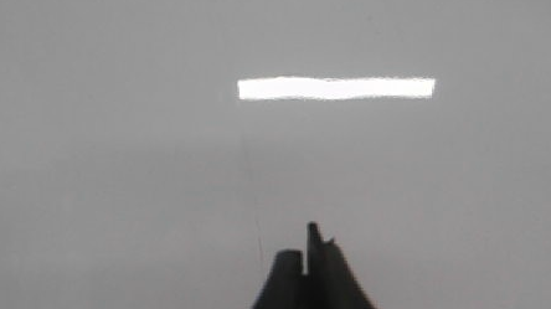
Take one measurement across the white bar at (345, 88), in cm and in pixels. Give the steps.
True size: about 10.9 cm
Opposite edges: (238, 88), (433, 88)
Apparent size = 433 - 238 = 195 px
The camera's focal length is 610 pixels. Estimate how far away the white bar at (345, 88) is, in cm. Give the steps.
Distance = focal length * true size / apparent size = 610 * 10.9 / 195 = 34.1 cm
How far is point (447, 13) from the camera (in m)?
0.344
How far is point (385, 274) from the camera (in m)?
0.343
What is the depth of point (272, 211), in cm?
34.2
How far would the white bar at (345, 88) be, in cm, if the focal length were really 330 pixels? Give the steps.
Distance = focal length * true size / apparent size = 330 * 10.9 / 195 = 18.4 cm
